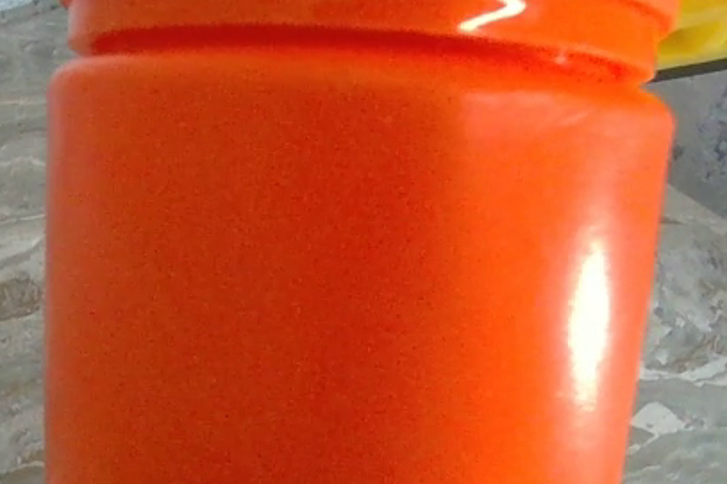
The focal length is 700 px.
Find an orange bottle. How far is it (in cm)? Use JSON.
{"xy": [359, 140], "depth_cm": 4.6}
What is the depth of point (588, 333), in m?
0.05
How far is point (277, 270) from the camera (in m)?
0.05
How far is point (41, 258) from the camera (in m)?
0.38
